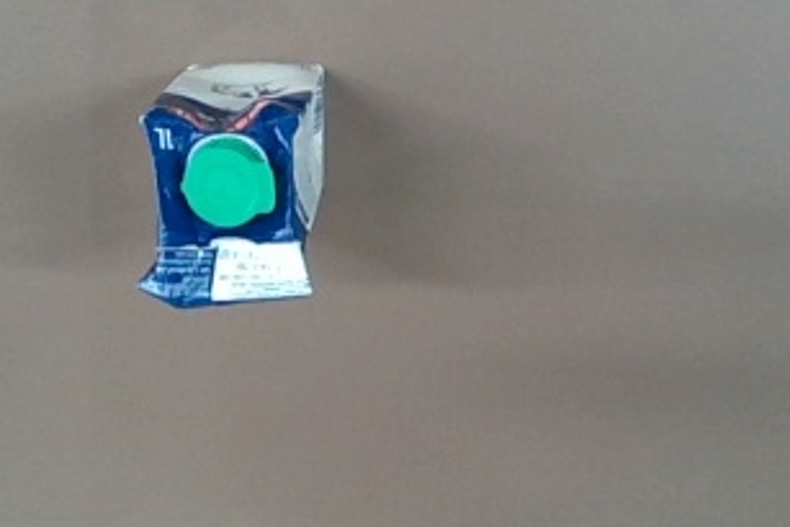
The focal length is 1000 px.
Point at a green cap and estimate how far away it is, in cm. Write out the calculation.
Pixel: (230, 186)
Edges: (206, 137), (249, 222)
Apparent size = sqrt((249 - 206)**2 + (222 - 137)**2) = 95 px
Actual size ~ 3.5 cm
Depth = focal length * actual size / apparent size = 1000 * 3.5 / 95 = 36.8 cm
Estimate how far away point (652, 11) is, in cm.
54.3
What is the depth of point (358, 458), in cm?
61.9
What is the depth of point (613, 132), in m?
0.562
